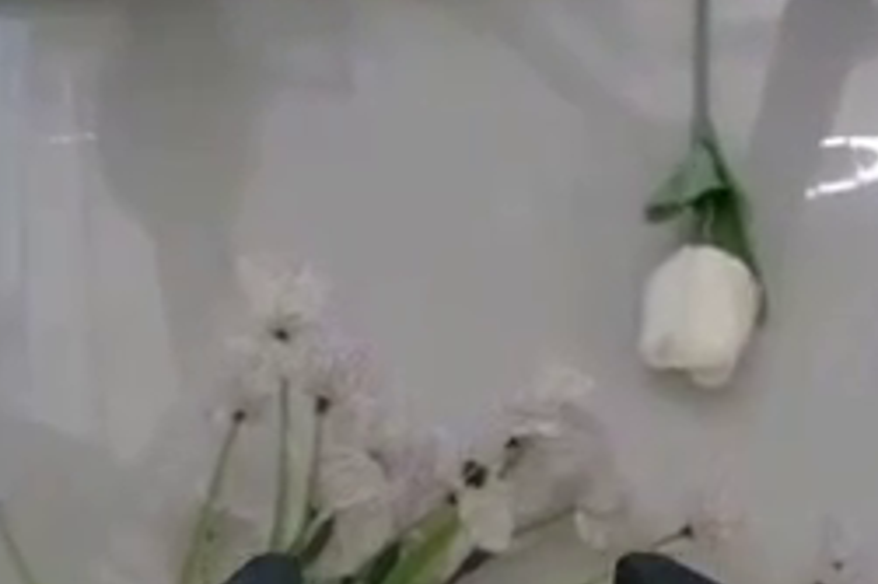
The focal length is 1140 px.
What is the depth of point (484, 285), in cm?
40.3
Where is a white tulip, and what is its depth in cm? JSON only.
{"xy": [704, 295], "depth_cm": 36.0}
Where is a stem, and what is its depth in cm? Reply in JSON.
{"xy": [197, 543], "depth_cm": 33.4}
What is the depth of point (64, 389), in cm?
37.5
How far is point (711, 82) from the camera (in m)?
0.482
